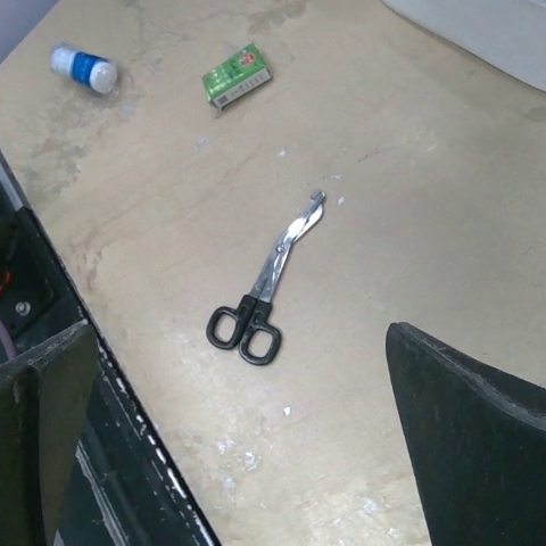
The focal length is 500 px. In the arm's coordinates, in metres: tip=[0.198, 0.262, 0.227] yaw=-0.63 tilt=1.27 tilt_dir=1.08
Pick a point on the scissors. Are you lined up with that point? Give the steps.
Scissors: at (251, 313)
Where the gripper would land if it went straight down: (375, 401)
Gap right in the picture ≈ -0.088 m
Gap up in the picture ≈ 0.071 m
Picture right, in the arm's axes = (cos(yaw), sin(yaw)) = (cos(-0.63), sin(-0.63)) = (0.808, -0.589)
Picture up, in the arm's axes = (-sin(yaw), cos(yaw)) = (0.589, 0.808)
Move = gap right × picture right + gap up × picture up = -0.088 × (0.808, -0.589) + 0.071 × (0.589, 0.808) = (-0.029, 0.109) m
Target = tip + move = (0.198, 0.262) + (-0.029, 0.109) = (0.169, 0.371) m
Distance to move = √((-0.029)² + 0.109²) = 0.113 m
Lined up (within 0.02 m)? 0.113 ≥ 0.02, so no
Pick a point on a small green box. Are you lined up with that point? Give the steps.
Small green box: at (241, 74)
Where the gripper would land if it went straight down: (375, 401)
Gap right in the picture ≈ -0.085 m
Gap up in the picture ≈ 0.283 m
Picture right, in the arm's axes = (cos(yaw), sin(yaw)) = (cos(-0.63), sin(-0.63)) = (0.808, -0.589)
Picture up, in the arm's axes = (-sin(yaw), cos(yaw)) = (0.589, 0.808)
Move = gap right × picture right + gap up × picture up = -0.085 × (0.808, -0.589) + 0.283 × (0.589, 0.808) = (0.098, 0.279) m
Target = tip + move = (0.198, 0.262) + (0.098, 0.279) = (0.296, 0.541) m
Distance to move = √(0.098² + 0.279²) = 0.296 m
Lined up (within 0.02 m)? 0.296 ≥ 0.02, so no
